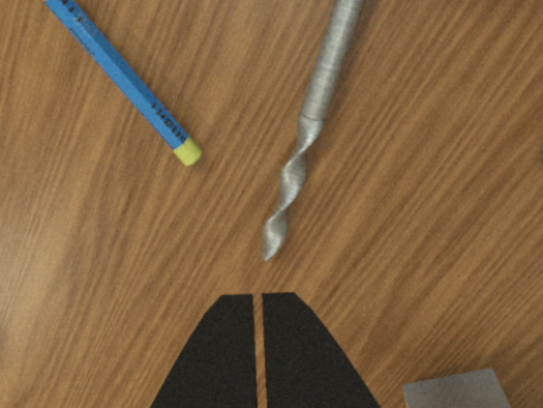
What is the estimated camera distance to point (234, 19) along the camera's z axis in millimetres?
205

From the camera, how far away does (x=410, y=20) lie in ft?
0.676

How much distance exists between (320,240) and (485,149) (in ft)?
0.254

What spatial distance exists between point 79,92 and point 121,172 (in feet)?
0.119

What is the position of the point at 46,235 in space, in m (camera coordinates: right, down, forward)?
(-0.101, 0.014, 0.248)

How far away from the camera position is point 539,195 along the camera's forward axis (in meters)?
0.242

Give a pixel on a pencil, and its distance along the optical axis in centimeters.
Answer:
(115, 67), 20.4 centimeters

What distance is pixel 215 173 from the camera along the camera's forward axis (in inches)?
9.23

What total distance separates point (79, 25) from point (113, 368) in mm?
174

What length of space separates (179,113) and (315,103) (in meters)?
0.054

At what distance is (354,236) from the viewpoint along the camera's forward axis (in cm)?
25.1

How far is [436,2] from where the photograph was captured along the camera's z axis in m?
0.203

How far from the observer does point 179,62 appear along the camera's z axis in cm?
21.2

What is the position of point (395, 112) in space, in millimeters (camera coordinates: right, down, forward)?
(48, -36, 223)

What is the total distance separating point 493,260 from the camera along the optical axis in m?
0.258
